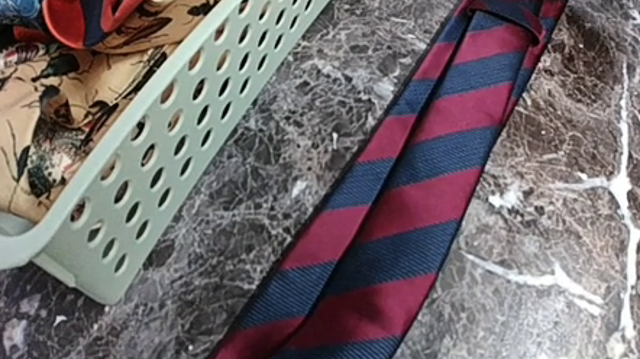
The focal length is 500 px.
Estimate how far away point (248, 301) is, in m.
0.187
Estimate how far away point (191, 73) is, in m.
0.149
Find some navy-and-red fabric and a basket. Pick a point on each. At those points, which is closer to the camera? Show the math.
Navy-and-red fabric: at (325, 323), depth ~ 18.0 cm
Basket: at (96, 239), depth ~ 13.9 cm
Compare the depths: 13.9 < 18.0
Answer: basket
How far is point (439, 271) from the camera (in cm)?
20.0
